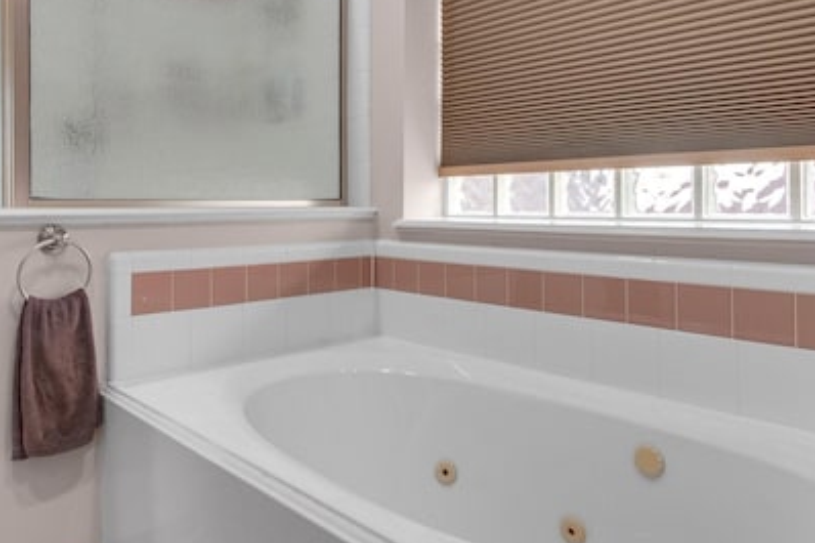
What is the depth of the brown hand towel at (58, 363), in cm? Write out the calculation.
Opposite edges: (58, 296), (58, 455)
Physical size ≈ 33.9 cm
Apparent size = 455 - 296 = 159 px
Focal length ≈ 640 px
Depth = focal length × physical size / apparent size = 640 × 33.9 / 159 = 136.5 cm
